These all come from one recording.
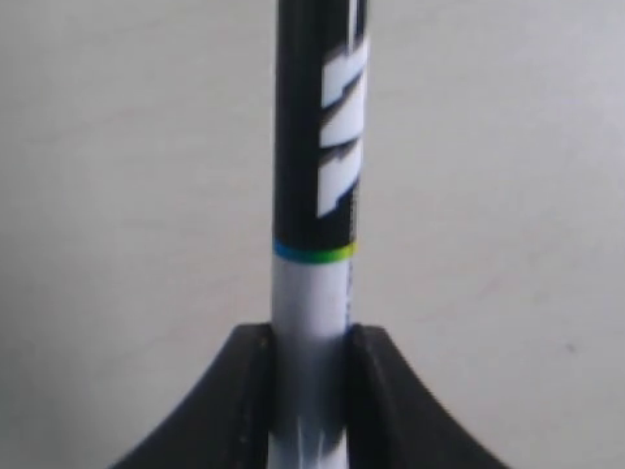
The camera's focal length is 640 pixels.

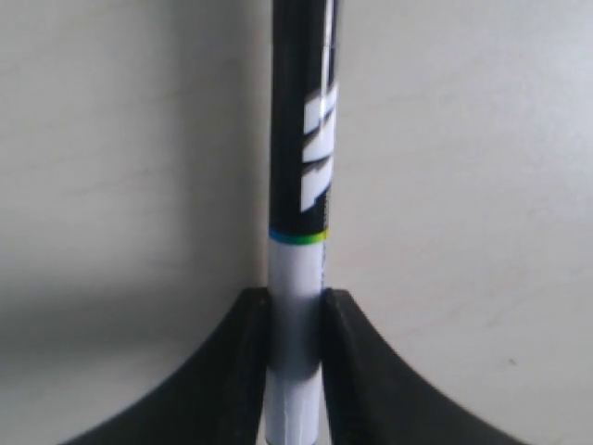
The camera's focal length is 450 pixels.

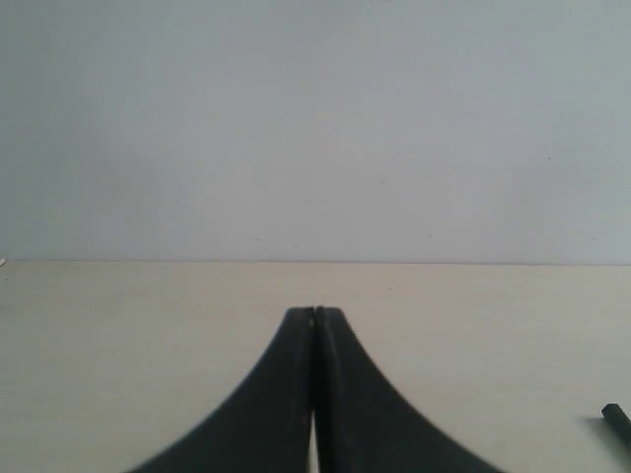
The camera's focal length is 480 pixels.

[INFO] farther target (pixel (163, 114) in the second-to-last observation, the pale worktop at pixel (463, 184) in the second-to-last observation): The pale worktop at pixel (463, 184) in the second-to-last observation.
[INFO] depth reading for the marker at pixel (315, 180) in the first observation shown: 0.09 m.
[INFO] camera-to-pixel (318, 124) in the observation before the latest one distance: 0.09 m.
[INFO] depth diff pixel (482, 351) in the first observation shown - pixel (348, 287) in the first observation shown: 0.08 m.
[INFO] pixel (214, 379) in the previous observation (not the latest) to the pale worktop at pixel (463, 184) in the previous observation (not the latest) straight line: 0.09 m.
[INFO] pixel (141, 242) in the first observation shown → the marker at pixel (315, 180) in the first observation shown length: 0.07 m.
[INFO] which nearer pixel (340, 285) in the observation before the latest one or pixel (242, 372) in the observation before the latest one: Pixel (242, 372) in the observation before the latest one.
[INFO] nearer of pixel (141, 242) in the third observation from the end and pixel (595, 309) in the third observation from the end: Pixel (141, 242) in the third observation from the end.
